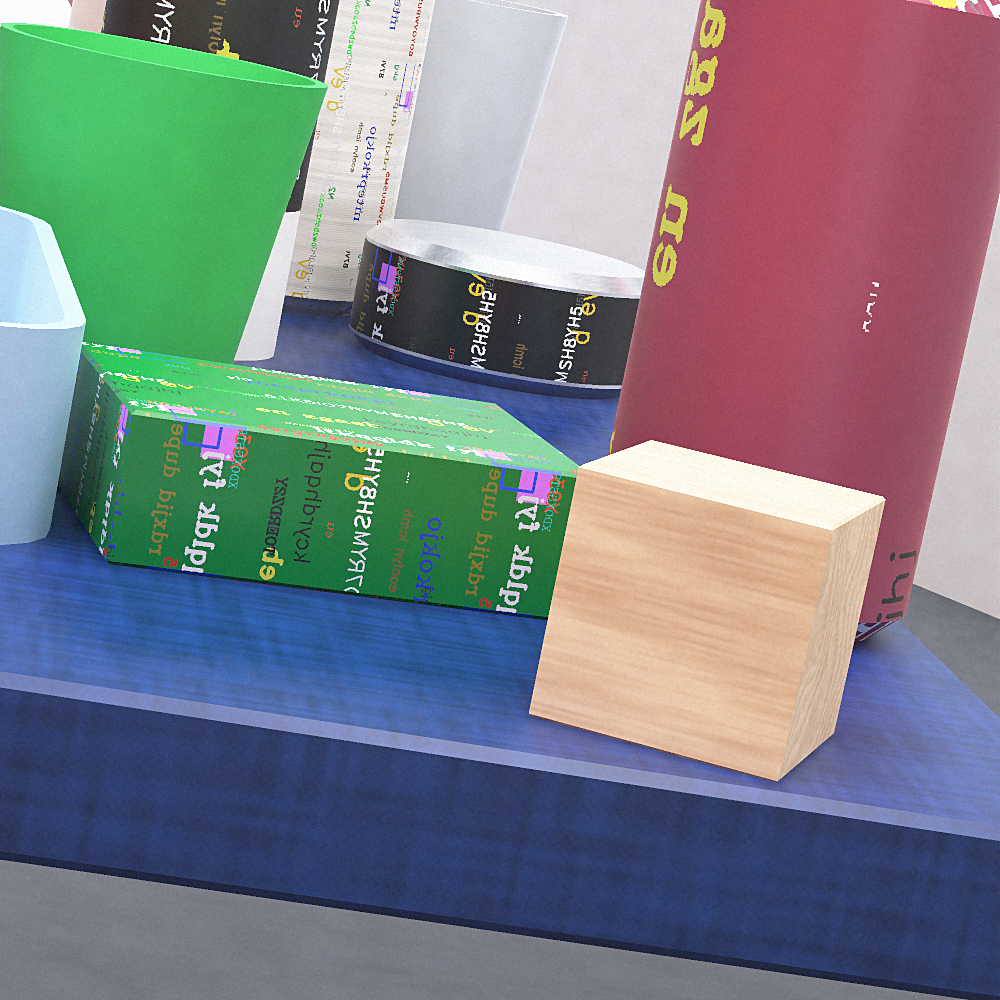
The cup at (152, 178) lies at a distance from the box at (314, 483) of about 175 millimetres.
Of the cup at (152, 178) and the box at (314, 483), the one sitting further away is the cup.
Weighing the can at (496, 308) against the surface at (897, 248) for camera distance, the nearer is the surface at (897, 248).
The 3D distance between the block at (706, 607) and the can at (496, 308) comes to 368 millimetres.
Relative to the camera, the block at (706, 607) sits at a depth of 524 millimetres.
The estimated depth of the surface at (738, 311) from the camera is 622 millimetres.
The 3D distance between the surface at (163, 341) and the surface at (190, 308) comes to 10 millimetres.
